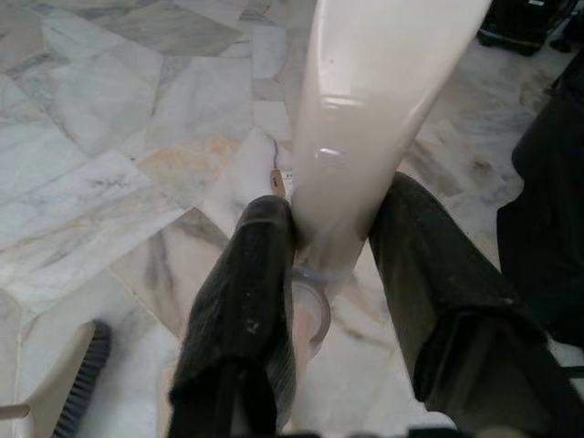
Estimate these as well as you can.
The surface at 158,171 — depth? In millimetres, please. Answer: 1007 mm
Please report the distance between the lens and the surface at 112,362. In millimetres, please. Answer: 723 mm
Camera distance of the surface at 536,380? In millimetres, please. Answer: 77 mm
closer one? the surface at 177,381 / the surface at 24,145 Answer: the surface at 177,381
